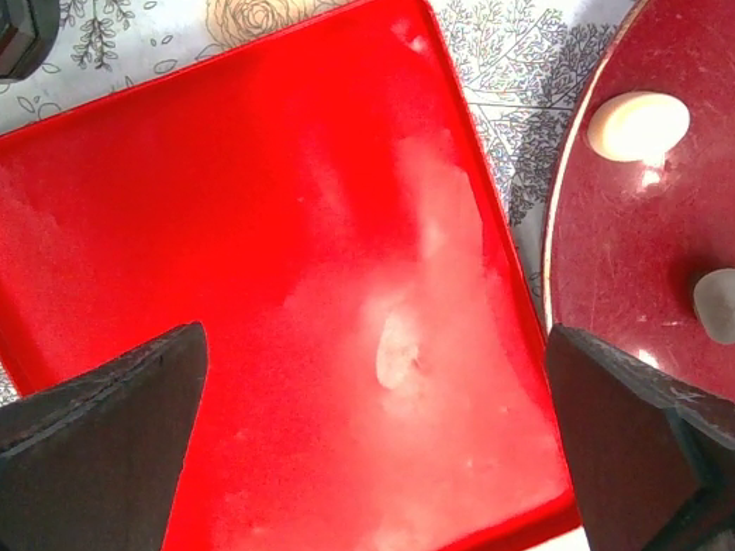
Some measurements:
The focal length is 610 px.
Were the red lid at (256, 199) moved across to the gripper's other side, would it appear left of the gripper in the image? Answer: No
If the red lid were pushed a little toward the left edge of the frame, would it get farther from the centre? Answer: Yes
